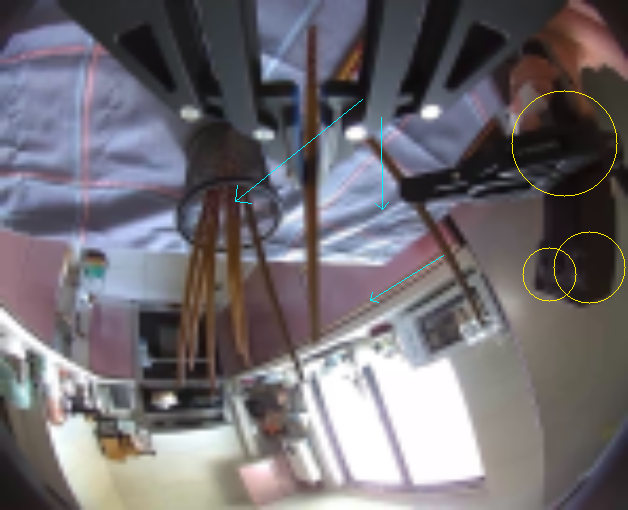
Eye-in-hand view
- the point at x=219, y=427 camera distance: 1.779 m
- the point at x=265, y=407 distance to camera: 2.058 m
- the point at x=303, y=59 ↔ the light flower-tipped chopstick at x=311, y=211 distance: 0.156 m
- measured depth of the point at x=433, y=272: 0.673 m
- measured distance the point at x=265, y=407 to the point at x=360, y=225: 2.512 m
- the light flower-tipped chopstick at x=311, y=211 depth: 0.119 m
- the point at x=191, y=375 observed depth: 1.621 m
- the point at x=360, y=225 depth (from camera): 0.416 m
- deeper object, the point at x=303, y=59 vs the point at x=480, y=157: The point at x=303, y=59
